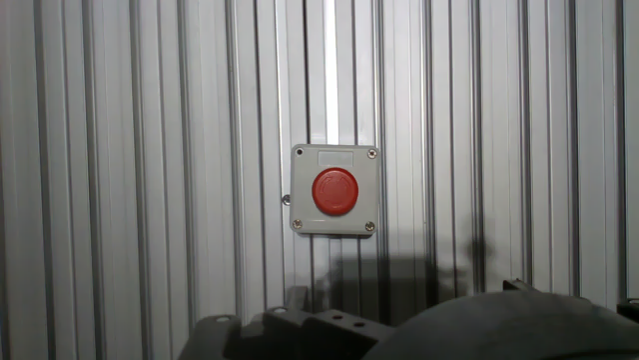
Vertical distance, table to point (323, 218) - 0.070 m
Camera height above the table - 0.424 m
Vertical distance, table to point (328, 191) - 0.090 m
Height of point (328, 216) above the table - 0.072 m
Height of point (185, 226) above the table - 0.000 m
